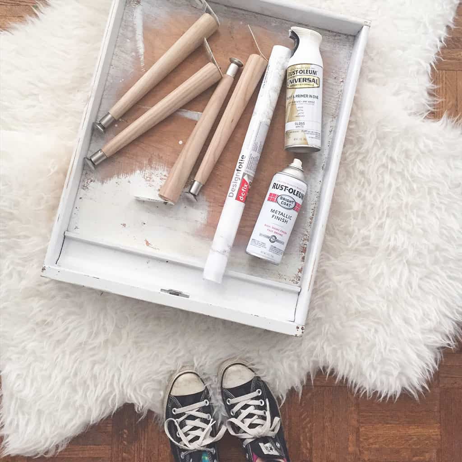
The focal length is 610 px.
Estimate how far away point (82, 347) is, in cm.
125.7
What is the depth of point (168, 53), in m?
1.147
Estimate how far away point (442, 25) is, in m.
1.309
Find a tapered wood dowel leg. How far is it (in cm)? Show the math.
Location: (229, 118)
Edges: (193, 194), (260, 56)
Apparent size = √((260 − 193)² + (194 − 56)²) = 153 px
Real size ≈ 28.7 cm
Distance = focal length × real size ÷ apparent size = 610 × 28.7 ÷ 153 = 114.4 cm
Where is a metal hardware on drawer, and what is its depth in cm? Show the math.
Location: (175, 292)
Edges: (160, 289), (189, 296)
Apparent size = √((189 − 160)² + (296 − 289)²) = 30 px
Real size ≈ 5.4 cm
Distance = focal length × real size ÷ apparent size = 610 × 5.4 ÷ 30 = 109.8 cm
